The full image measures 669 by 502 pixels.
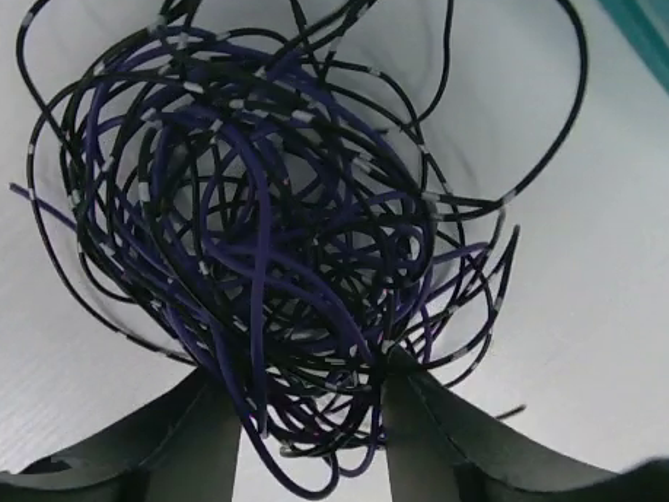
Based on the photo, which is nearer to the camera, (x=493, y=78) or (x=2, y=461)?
(x=493, y=78)

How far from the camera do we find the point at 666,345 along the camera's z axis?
18.7 cm

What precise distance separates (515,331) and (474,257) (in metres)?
0.029

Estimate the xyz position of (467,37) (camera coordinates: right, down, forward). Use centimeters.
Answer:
(3.4, -5.6, 15.5)

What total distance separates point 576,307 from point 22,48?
17.4 centimetres

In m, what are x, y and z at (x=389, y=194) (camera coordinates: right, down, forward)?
(0.012, -0.013, 0.141)

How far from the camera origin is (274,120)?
13.0 cm

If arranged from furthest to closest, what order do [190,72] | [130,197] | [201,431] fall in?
[130,197] > [190,72] > [201,431]

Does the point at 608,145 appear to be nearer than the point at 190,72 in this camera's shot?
No

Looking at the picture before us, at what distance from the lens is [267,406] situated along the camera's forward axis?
0.130m

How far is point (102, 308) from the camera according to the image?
0.167 meters

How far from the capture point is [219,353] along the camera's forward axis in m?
0.127

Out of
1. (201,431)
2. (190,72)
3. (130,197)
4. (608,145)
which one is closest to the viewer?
(201,431)

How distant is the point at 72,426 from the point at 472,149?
149 millimetres

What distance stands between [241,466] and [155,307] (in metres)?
0.067

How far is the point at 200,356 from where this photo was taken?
5.28 inches

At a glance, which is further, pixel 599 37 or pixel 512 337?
pixel 512 337

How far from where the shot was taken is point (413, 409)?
9.8 centimetres

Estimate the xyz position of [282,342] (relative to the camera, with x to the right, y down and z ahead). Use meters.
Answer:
(-0.014, 0.022, 0.137)

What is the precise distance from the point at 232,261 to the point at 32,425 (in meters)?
0.102

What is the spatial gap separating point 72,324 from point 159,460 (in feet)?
0.357

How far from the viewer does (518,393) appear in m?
0.186

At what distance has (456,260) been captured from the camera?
6.64 inches
